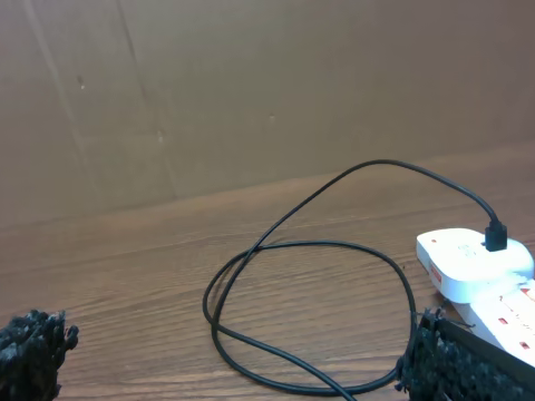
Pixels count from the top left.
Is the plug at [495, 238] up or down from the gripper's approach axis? Down
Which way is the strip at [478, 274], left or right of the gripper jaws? Right
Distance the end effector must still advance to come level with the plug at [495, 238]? 17.1 cm
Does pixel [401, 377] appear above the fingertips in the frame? No
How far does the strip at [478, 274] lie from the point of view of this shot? 27.3 cm
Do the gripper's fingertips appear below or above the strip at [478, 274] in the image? Below
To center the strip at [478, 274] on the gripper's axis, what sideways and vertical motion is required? Right: 18.0 cm, then down: 9.5 cm
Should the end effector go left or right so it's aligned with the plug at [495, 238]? Right
